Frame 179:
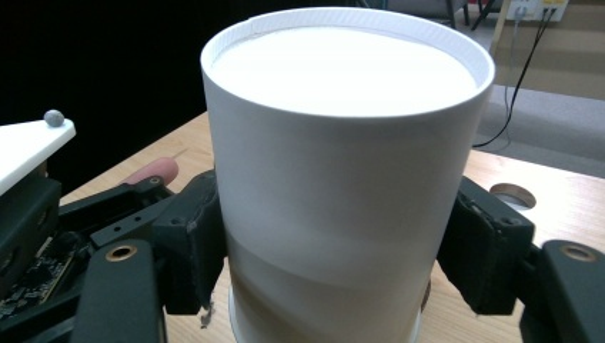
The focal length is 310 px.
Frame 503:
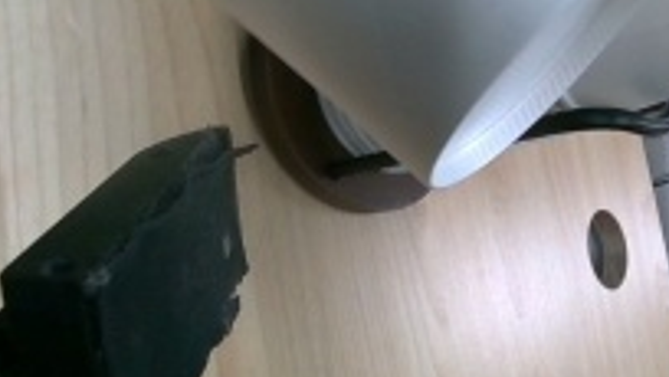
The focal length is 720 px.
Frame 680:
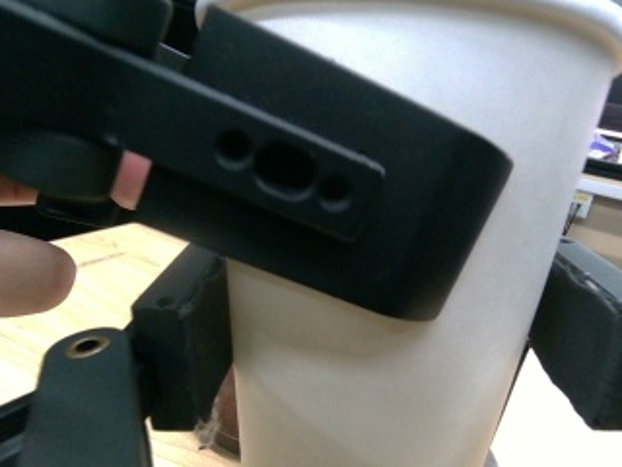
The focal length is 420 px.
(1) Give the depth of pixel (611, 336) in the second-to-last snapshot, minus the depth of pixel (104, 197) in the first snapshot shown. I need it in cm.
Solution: 25.2 centimeters.
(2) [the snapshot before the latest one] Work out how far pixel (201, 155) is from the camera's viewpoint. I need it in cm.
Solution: 8.7 centimeters.
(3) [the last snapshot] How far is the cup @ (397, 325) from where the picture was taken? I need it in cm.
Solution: 6.4 centimeters.
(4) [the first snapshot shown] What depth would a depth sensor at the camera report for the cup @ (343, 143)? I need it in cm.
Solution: 4.8 centimeters.
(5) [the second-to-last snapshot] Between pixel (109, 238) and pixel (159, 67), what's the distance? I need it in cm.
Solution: 18.8 centimeters.
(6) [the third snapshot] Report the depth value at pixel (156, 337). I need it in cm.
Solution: 6.9 centimeters.
